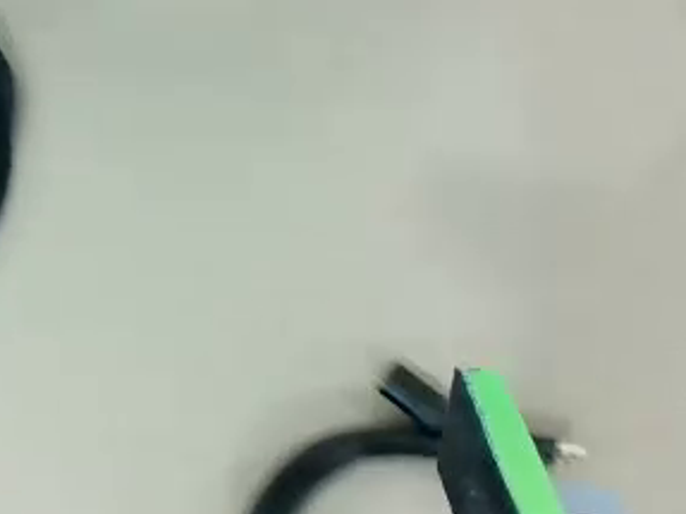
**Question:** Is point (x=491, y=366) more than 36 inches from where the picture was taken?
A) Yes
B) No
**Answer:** B)

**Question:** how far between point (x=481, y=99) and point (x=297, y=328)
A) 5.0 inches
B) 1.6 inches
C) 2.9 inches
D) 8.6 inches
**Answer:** A)

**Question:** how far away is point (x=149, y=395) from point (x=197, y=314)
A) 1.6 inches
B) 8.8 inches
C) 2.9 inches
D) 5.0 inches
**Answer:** A)

